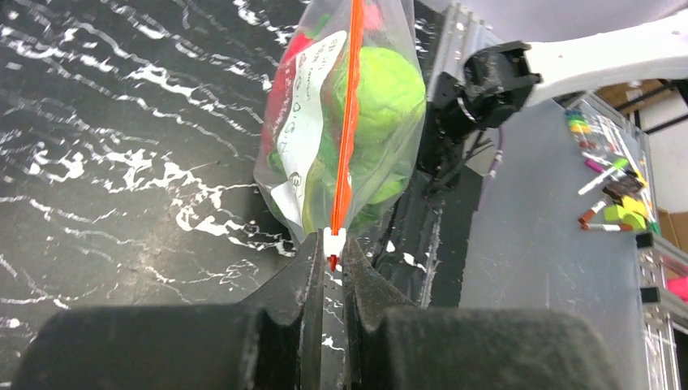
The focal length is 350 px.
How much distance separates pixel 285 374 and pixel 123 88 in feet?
1.32

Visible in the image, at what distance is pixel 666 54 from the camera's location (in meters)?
0.39

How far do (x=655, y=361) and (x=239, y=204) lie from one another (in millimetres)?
714

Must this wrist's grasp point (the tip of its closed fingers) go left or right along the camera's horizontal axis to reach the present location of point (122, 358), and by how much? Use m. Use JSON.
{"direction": "left", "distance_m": 0.017}

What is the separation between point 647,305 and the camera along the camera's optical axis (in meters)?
0.61

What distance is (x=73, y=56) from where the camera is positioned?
35.4cm

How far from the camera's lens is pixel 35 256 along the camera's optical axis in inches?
11.42

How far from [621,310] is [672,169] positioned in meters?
2.12

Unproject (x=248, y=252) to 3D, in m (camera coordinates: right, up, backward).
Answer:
(-0.092, -0.056, -0.363)

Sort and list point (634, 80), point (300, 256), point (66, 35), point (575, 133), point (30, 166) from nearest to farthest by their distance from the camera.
point (300, 256) → point (30, 166) → point (66, 35) → point (634, 80) → point (575, 133)

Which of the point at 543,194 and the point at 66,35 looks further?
the point at 543,194

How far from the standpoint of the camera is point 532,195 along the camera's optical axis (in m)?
0.58

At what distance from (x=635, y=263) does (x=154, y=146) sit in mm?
809

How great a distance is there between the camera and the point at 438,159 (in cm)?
50.4

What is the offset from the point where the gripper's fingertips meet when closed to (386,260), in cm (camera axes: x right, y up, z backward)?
(6.1, -5.7, -27.9)

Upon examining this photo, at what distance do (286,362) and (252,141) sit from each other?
1.229ft

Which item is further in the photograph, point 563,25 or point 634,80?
point 563,25

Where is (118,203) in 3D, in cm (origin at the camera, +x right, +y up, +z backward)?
(-20.7, -0.5, -32.8)

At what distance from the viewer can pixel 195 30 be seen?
0.42 meters

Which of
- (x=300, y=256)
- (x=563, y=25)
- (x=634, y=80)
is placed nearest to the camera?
(x=300, y=256)

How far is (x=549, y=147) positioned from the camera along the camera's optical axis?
64.6cm

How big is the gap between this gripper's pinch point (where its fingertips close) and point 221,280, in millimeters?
233

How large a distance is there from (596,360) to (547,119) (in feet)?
2.52

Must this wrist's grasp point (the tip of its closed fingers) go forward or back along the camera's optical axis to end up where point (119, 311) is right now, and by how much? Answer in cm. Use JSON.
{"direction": "back", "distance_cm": 11.6}

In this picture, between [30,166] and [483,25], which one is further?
[483,25]

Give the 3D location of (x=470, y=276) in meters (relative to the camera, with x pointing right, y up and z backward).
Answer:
(0.179, -0.105, -0.471)

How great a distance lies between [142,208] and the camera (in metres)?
0.34
